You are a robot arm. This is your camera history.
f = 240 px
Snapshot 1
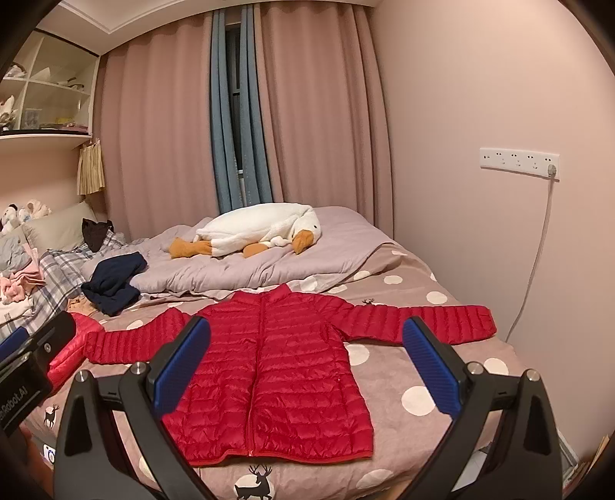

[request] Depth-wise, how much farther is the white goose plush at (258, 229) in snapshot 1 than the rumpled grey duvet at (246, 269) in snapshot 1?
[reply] 18.0 cm.
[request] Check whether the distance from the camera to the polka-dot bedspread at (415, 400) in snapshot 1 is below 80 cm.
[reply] Yes.
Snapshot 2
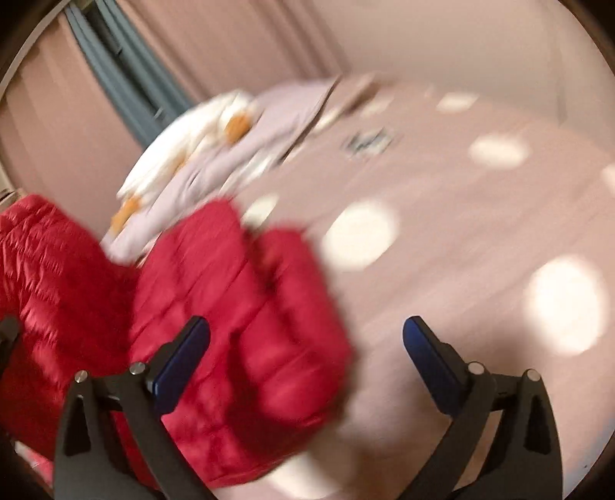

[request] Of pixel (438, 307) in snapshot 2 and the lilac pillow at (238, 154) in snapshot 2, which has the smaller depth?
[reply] Pixel (438, 307) in snapshot 2.
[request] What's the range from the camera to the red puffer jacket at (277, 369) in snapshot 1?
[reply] 44.4 cm.
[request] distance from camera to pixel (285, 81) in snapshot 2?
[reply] 110.1 cm.
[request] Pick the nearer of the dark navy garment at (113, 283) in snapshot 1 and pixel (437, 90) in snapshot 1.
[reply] The dark navy garment at (113, 283) in snapshot 1.
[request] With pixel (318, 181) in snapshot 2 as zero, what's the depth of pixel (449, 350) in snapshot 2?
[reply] -24.4 cm.
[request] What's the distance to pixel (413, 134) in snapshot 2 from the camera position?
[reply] 28.2 cm.
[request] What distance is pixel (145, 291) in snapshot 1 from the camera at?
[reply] 82.6 cm.
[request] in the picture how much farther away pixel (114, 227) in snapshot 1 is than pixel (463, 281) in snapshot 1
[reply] 42.6 cm.
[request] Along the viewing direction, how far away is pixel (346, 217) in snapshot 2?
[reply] 23.7 cm.
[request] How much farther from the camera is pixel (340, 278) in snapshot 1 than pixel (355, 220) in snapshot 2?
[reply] 59.6 cm.
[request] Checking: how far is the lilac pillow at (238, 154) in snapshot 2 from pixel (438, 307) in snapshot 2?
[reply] 52.2 cm.
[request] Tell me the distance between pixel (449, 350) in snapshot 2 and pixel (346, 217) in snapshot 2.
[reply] 18.1 cm.
